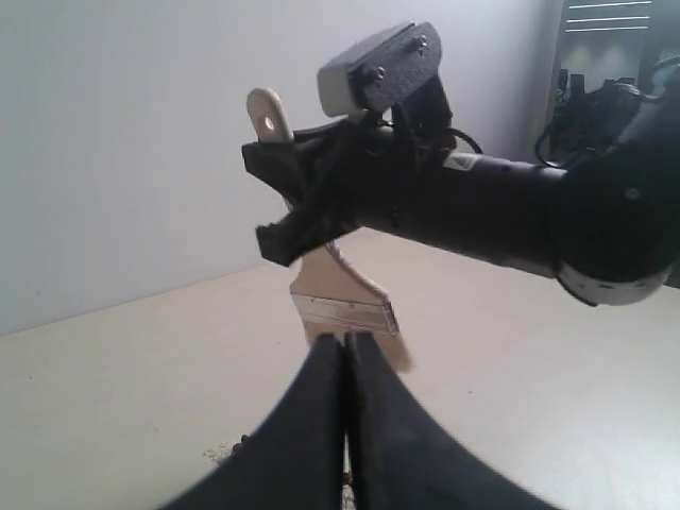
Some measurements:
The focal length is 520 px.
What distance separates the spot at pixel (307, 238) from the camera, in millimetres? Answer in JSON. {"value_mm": 289}
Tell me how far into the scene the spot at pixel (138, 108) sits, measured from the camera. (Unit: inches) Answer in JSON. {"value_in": 26.2}
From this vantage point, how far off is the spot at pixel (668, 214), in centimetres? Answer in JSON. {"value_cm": 21.0}
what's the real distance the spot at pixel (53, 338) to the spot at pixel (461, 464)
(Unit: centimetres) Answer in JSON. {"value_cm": 67.3}
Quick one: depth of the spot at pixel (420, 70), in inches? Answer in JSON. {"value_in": 10.9}
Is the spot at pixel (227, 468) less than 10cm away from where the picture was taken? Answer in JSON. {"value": true}
